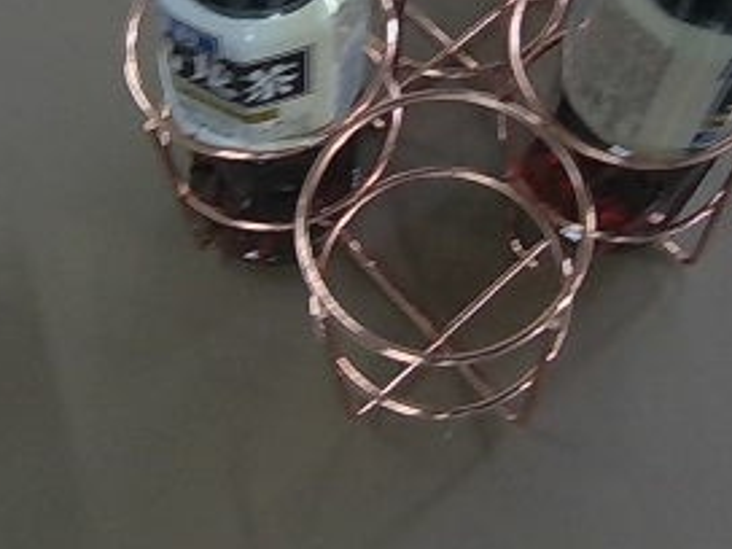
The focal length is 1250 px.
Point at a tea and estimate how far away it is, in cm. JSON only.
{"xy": [248, 44], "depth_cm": 35.3}
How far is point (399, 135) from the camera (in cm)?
51.2
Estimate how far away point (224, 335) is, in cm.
48.1
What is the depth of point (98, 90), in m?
0.533
